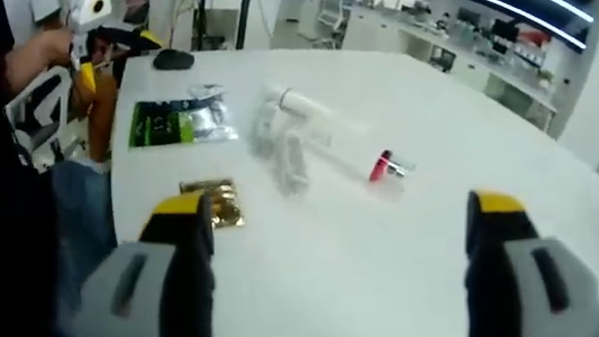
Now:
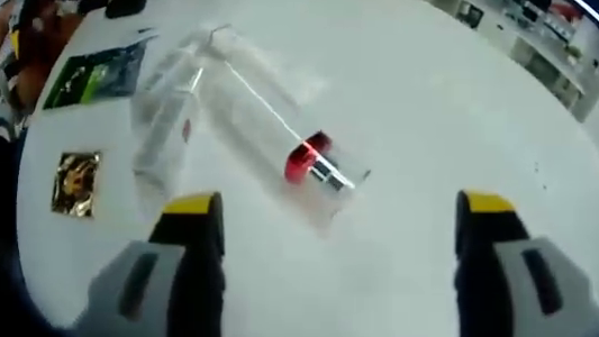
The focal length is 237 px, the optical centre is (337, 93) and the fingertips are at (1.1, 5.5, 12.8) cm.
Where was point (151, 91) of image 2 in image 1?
[265, 135]
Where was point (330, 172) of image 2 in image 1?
[396, 169]
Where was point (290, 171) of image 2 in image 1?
[374, 174]
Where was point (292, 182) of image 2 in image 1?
[375, 180]
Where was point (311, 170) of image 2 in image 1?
[386, 170]
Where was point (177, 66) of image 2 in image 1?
[276, 117]
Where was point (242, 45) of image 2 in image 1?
[308, 102]
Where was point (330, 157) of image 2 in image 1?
[394, 161]
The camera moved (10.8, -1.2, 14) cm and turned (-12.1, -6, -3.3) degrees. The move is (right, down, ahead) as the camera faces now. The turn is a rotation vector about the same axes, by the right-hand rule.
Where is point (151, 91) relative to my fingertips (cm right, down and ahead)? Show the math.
Match in image 1: (265, 135)
Lens distortion: too large to triangulate
Estimated depth ≈ 16.1 cm
Right of the camera ≈ -16.4 cm
Down from the camera ≈ -0.2 cm
From the fingertips = (right, down, depth) - fingertips = (-16.4, -0.2, 16.1) - (1.1, 5.5, 12.8) = (-17.5, -5.7, 3.3) cm
If I closed now, would that point be between the fingertips? no
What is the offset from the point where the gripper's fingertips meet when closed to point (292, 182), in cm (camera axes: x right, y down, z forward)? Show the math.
Match in image 1: (375, 180)
Lens distortion: small
Without the rotation = (375, 180) rotated by (12.1, 6, 3.3) degrees = (395, 130)
Shift in x = 395 - 292 = 103 px
Pixels from centre = 395 - 337 = 58 px
Depth = (focal length · move right - pixels from centre · move ahead) / shift = (237 · 10.8 - 58 · 14) / 103 = (2559.6 - 812) / 103 = 1747.6 / 103 = 17.0 cm
Right of the camera ≈ -3.4 cm
Down from the camera ≈ 6.8 cm
From the fingertips = (right, down, depth) - fingertips = (-3.4, 6.8, 17.0) - (1.1, 5.5, 12.8) = (-4.5, 1.3, 4.2) cm
If I closed now, would that point be between the fingertips? no
